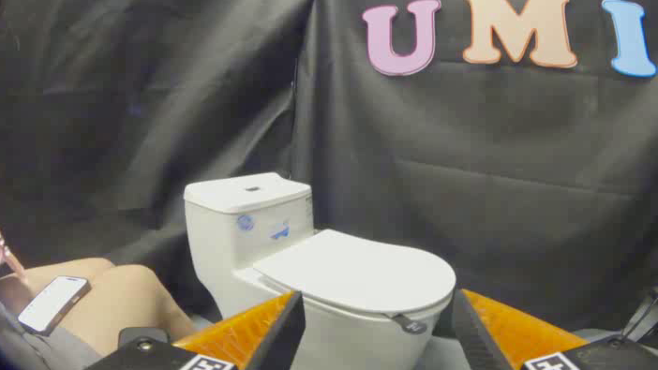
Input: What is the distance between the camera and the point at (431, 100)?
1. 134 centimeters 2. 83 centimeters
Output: 2
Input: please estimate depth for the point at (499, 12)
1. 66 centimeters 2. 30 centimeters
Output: 1
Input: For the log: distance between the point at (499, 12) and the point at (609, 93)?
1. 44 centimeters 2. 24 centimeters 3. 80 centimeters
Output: 1
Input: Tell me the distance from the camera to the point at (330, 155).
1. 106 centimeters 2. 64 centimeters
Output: 1
